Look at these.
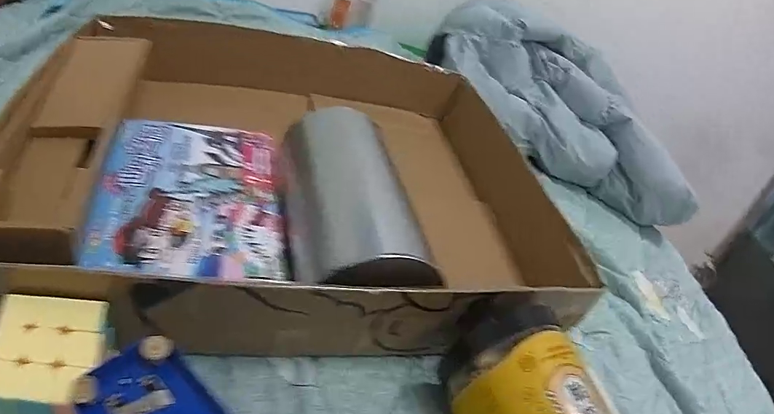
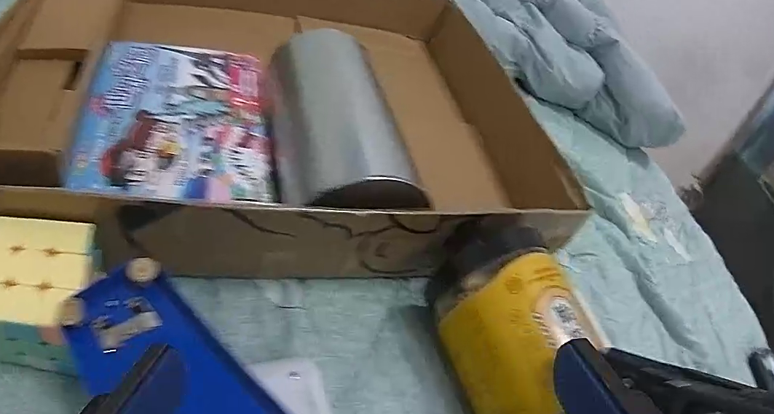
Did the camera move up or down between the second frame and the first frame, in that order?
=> up
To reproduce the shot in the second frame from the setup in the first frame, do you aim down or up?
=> down
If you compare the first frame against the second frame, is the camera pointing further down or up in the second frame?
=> down
